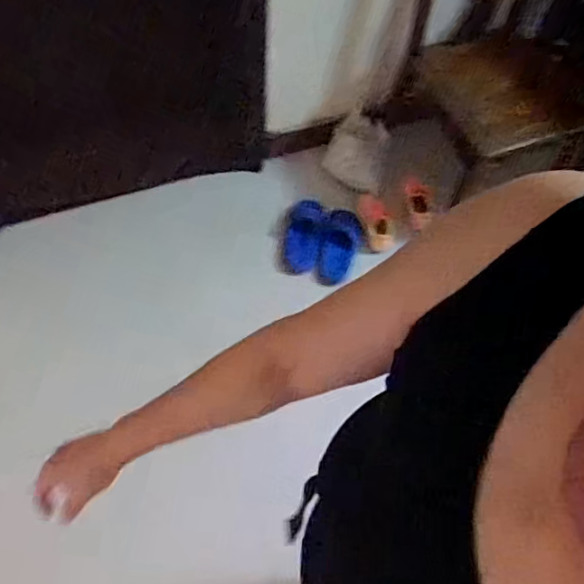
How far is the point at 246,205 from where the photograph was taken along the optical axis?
208.4 centimetres

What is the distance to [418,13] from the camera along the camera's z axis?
1.472 meters

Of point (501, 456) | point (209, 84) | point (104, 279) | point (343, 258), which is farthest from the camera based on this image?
point (104, 279)

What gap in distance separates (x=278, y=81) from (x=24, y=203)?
0.944 meters

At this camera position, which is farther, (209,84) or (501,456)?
(209,84)

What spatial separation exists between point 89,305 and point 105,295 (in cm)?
7.3

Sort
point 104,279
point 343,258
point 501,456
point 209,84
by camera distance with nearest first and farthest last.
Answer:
point 501,456
point 209,84
point 343,258
point 104,279

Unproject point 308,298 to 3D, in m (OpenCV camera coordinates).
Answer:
(0.075, 0.030, 2.435)

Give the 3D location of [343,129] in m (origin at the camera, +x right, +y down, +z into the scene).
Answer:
(0.192, -0.600, 2.014)

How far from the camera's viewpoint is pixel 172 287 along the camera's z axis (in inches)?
90.06

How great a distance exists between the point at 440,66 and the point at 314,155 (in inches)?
20.18

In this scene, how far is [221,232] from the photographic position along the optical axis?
2.169 metres

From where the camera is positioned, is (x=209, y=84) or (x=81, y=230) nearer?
(x=209, y=84)

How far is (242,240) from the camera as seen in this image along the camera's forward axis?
7.233ft

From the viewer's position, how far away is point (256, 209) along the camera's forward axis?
82.70 inches

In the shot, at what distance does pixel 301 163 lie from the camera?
6.554 feet

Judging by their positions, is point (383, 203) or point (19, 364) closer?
point (383, 203)

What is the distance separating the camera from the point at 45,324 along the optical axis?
212.0cm

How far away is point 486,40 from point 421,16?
15.81 inches

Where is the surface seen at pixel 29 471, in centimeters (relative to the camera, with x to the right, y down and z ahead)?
(-117.4, 80.2, 243.4)

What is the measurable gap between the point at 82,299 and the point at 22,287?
23.3 centimetres

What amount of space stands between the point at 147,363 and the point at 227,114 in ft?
3.984

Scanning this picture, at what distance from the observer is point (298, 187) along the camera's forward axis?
200.0 cm
